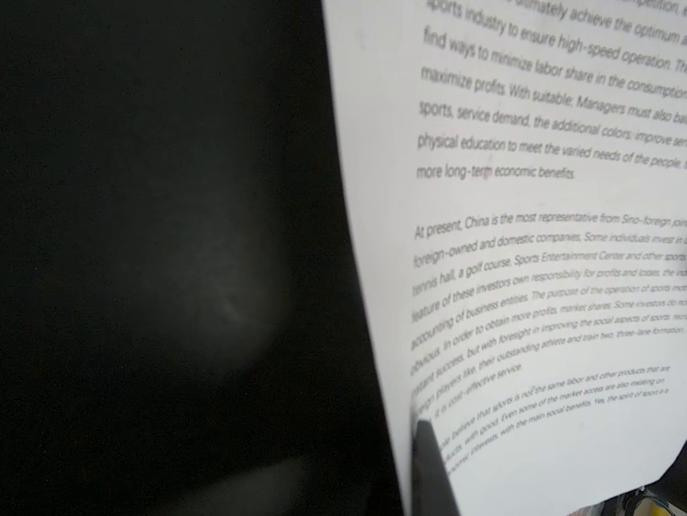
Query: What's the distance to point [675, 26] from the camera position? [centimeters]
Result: 7.6
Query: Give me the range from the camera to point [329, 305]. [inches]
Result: 3.0
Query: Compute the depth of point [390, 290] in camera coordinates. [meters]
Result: 0.082
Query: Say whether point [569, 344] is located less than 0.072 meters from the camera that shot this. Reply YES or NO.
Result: NO
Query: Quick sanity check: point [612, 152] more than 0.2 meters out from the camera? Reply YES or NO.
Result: NO
